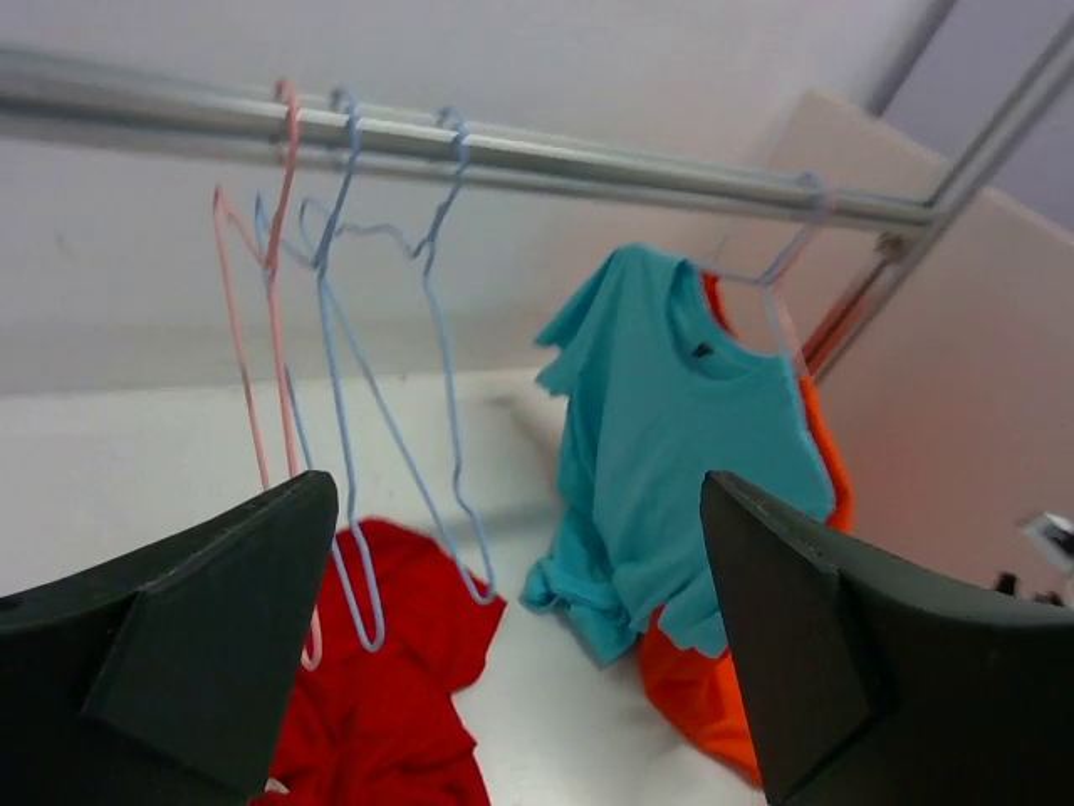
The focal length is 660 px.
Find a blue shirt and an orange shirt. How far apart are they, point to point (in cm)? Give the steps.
Blue shirt: at (662, 412), depth ≈ 72.7 cm
Orange shirt: at (692, 687), depth ≈ 73.3 cm
Gap across the image ≈ 31.1 cm
Depth gap = 73.3 − 72.7 = 0.6 cm
Total distance = √(gap across the image² + depth gap²) = √(31.1² + 0.6²) = 31.1 cm
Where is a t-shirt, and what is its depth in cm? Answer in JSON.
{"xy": [375, 734], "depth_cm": 57.2}
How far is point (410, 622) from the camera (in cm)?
68.5
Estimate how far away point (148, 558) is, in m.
0.094
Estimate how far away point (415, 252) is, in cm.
81.4
